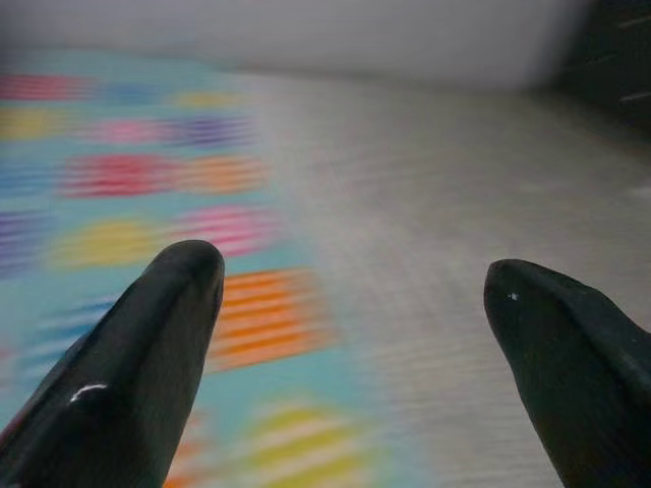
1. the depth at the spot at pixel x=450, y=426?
42.1 cm.
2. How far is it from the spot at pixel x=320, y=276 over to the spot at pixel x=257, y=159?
33.6 cm.
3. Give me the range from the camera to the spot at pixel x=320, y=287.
54.4 cm.
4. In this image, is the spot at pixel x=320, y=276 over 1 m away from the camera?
No.
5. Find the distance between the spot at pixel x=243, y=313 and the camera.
48.6 cm.
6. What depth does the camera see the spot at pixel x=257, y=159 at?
79.3 cm.
